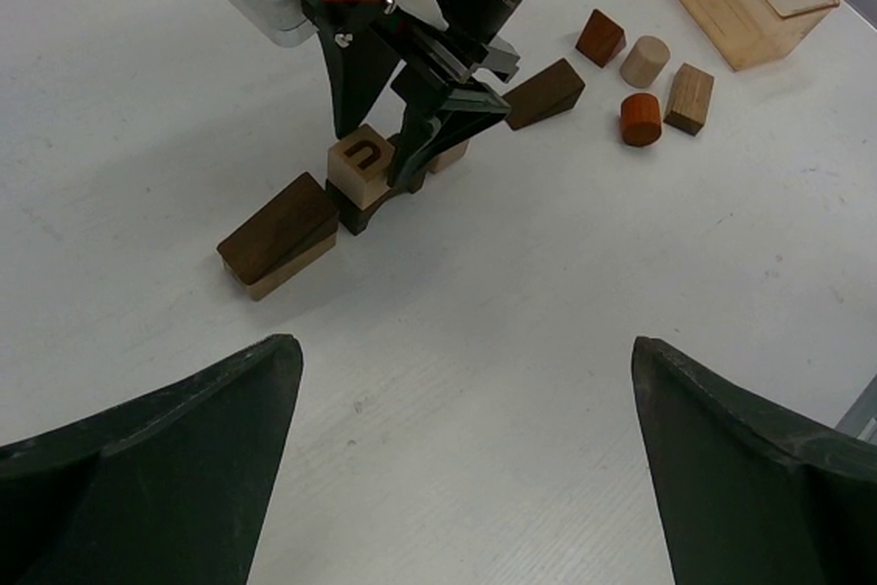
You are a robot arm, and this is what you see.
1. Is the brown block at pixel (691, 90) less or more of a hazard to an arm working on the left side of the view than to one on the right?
Less
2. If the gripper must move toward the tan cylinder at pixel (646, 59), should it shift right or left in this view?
Right
